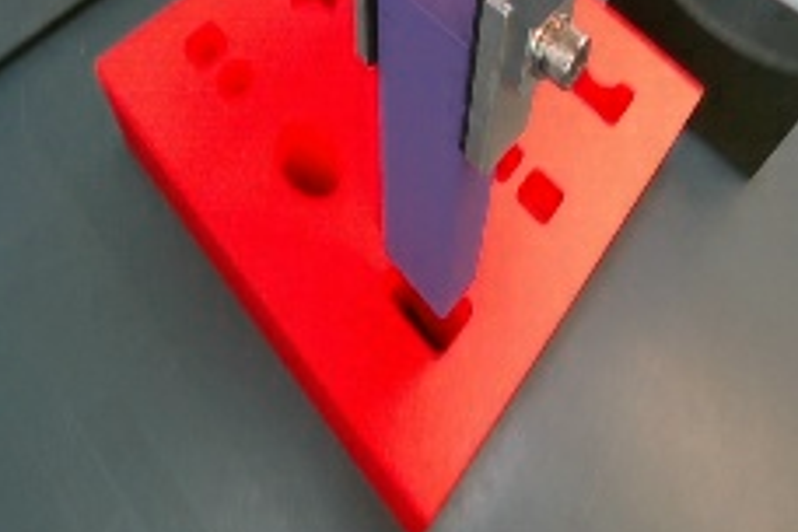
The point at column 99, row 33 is 0 millimeters above the work surface.
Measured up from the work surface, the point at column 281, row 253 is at 49 millimeters.
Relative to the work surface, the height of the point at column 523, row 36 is 181 millimeters.
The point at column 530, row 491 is 0 millimeters above the work surface.
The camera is 264 millimeters above the work surface.
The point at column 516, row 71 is 174 millimeters above the work surface.
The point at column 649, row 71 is 49 millimeters above the work surface.
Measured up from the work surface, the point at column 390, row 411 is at 49 millimeters.
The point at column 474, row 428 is 49 millimeters above the work surface.
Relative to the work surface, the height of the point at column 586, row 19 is 49 millimeters.
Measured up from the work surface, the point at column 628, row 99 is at 43 millimeters.
